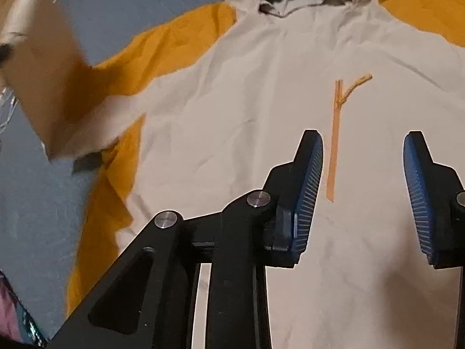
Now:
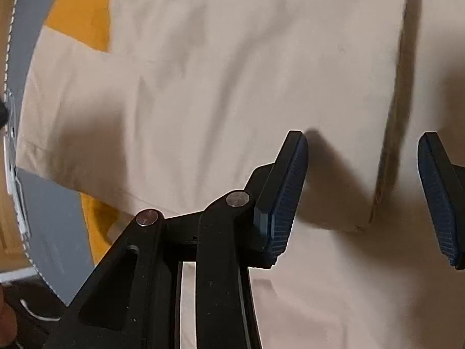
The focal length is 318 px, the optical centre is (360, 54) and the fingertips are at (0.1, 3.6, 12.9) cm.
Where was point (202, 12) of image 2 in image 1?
[252, 126]
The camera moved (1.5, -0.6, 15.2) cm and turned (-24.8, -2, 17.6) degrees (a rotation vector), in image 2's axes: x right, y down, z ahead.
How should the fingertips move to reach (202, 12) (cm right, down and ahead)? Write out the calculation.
Match in image 1: (252, 126)
Lens distortion: too large to triangulate
Depth by eye ≈ 19.5 cm
Right of the camera ≈ -10.8 cm
Down from the camera ≈ -2.9 cm
From the fingertips = (right, down, depth) − fingertips = (-10.8, -2.9, 19.5) − (0.1, 3.6, 12.9) = (-10.9, -6.5, 6.6) cm
Is that point where the fingertips would close? no
